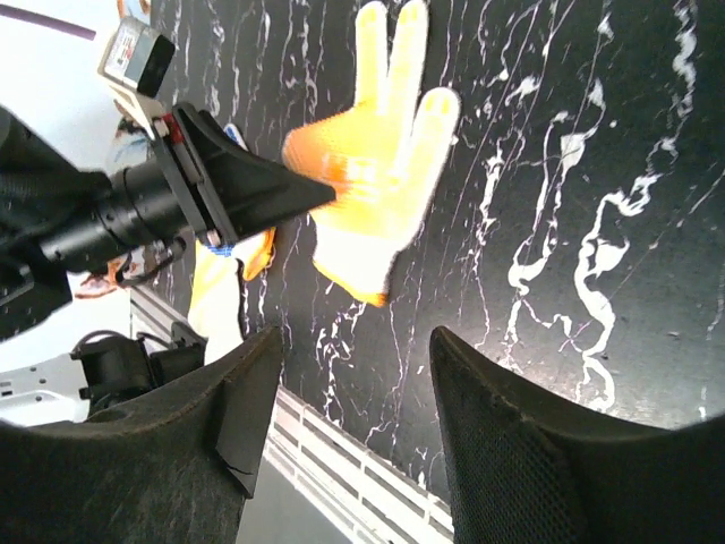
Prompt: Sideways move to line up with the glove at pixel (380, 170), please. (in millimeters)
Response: 15 millimeters to the right.

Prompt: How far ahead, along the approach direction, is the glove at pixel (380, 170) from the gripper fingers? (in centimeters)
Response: Approx. 19.6 centimeters.

